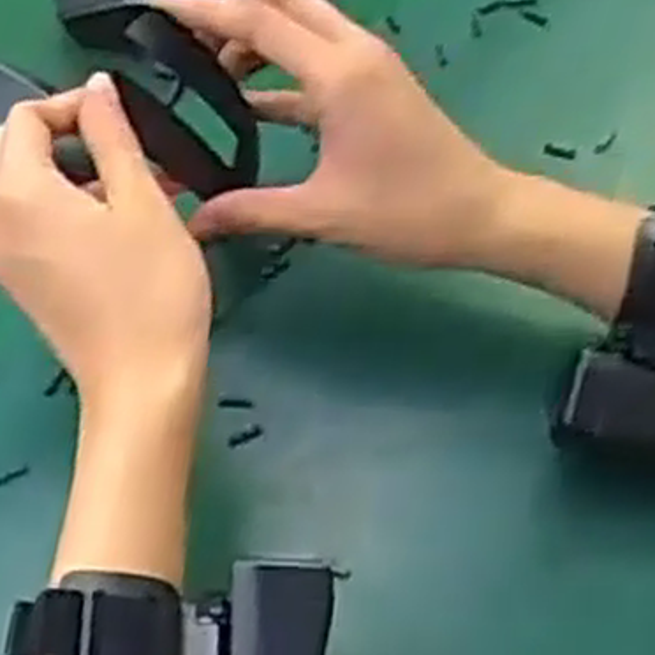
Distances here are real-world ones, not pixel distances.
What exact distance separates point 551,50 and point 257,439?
9.60 inches

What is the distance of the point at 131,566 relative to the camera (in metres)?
0.413

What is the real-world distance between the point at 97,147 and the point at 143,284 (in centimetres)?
6.2

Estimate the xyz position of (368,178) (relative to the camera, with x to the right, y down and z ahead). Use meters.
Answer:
(0.015, -0.055, 0.509)

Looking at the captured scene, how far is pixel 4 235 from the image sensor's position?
448 millimetres

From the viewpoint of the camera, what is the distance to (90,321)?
0.445 m

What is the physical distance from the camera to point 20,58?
3.394 ft

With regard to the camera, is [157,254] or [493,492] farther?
[493,492]

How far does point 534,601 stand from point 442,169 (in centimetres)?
15.9

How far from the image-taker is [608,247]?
521 millimetres

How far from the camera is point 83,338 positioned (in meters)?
0.442

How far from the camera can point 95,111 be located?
0.482m

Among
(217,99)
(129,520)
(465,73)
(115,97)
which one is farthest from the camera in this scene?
(465,73)

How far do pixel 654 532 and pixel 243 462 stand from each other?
15.2 cm

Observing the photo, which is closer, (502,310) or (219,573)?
(219,573)

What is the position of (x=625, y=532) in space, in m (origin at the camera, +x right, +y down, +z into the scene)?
(0.106, 0.073, 0.517)

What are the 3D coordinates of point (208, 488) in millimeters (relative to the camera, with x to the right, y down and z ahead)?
(-46, 61, 534)

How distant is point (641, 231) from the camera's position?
20.31 inches

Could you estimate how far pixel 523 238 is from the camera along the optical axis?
1.710 feet

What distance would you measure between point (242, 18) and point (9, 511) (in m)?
0.209

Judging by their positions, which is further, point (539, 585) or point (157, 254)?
point (539, 585)

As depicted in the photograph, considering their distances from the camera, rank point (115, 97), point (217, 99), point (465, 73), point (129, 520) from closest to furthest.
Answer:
point (129, 520) → point (115, 97) → point (217, 99) → point (465, 73)

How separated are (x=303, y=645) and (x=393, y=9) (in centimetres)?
35.0
